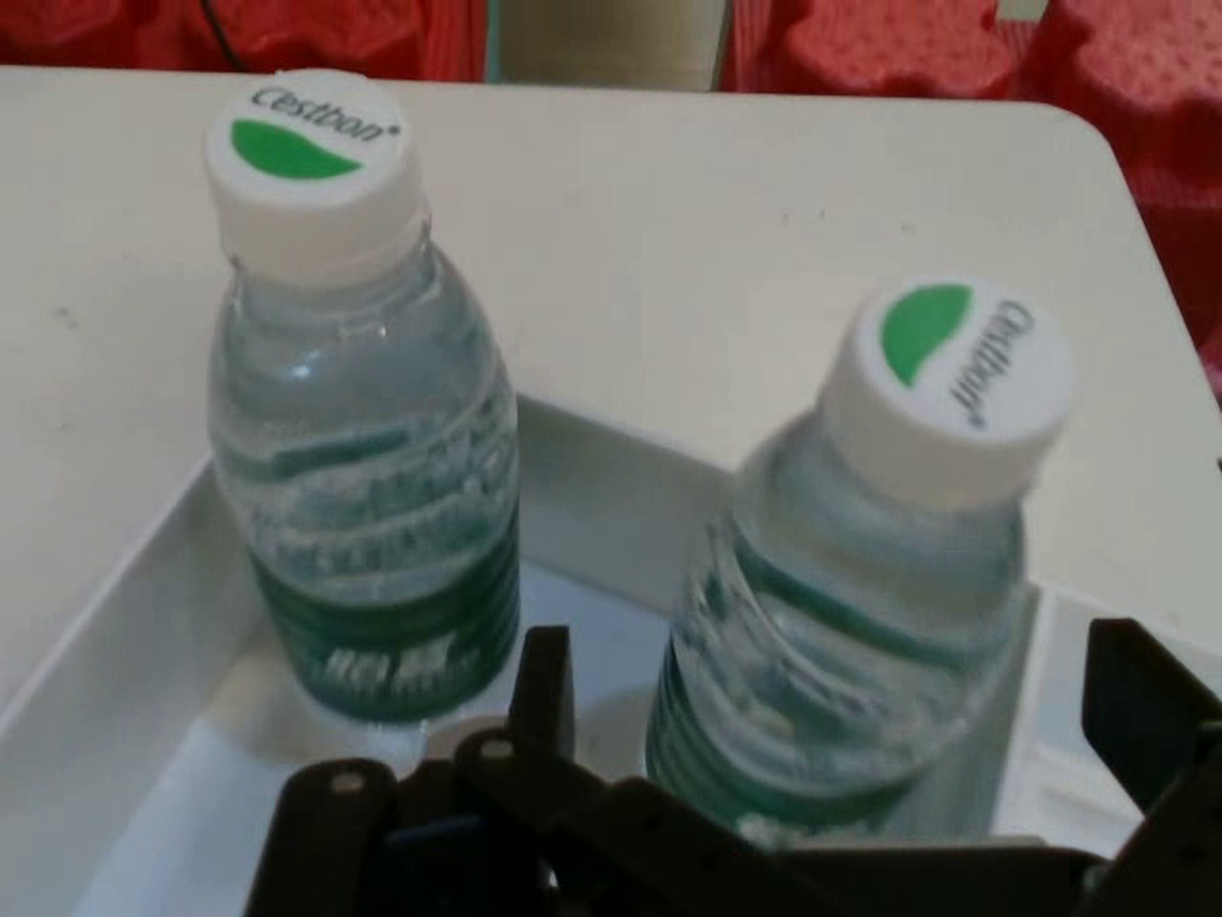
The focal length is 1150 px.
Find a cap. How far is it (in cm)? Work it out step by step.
Pixel: (948, 392)
Edges: (904, 502), (993, 285)
Size in pixels = √((993 − 904)² + (502 − 285)²) = 235 px
Physical size ≈ 3.3 cm
Depth = focal length × physical size ÷ size in pixels = 1150 × 3.3 ÷ 235 = 16.1 cm
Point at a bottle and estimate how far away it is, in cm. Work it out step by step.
Pixel: (363, 411)
Edges: (210, 397), (512, 395)
Size in pixels = √((512 − 210)² + (397 − 395)²) = 302 px
Physical size ≈ 5.4 cm
Depth = focal length × physical size ÷ size in pixels = 1150 × 5.4 ÷ 302 = 20.6 cm
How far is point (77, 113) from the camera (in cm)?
45.5
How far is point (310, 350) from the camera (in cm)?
18.8
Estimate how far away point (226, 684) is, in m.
0.312
